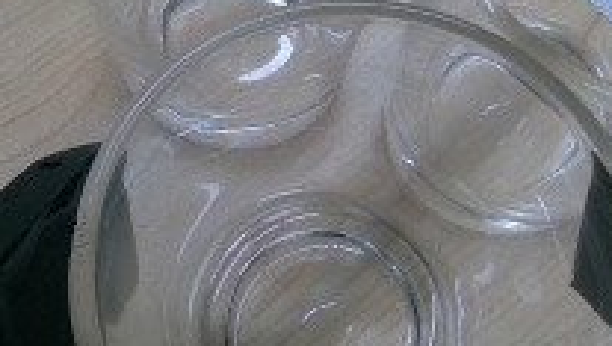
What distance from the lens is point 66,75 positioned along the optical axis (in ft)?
0.587

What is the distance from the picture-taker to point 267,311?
14.9 centimetres

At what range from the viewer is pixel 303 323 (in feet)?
0.487

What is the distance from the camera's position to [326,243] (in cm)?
15.6

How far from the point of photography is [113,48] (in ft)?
0.516

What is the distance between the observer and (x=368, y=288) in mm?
153

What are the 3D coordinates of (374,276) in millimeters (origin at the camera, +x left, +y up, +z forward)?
(-16, -24, 155)

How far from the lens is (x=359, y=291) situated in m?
0.153

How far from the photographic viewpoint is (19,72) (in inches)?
7.01

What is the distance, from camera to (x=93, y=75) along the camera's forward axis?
179 millimetres

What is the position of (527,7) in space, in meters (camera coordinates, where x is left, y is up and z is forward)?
(-0.068, 0.051, 0.196)
